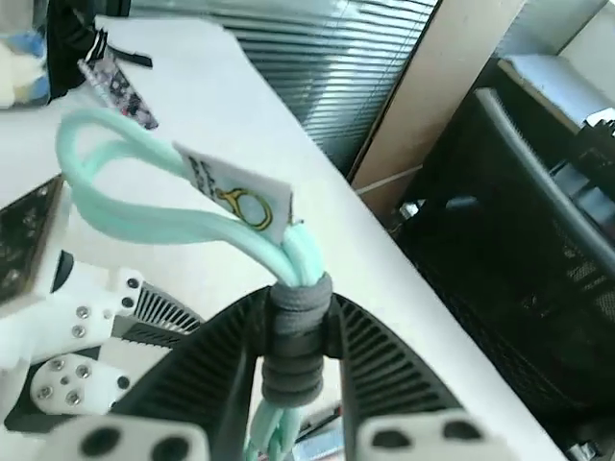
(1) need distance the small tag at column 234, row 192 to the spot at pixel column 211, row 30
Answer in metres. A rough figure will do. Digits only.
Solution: 0.74
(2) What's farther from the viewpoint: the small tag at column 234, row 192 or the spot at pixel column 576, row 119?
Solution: spot at pixel column 576, row 119
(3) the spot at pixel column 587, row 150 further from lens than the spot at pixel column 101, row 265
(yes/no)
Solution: Yes
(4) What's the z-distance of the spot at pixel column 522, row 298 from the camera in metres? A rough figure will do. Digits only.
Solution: 0.62
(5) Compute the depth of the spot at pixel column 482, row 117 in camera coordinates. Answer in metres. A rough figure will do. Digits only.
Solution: 0.55
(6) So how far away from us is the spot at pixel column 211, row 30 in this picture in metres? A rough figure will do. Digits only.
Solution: 0.75
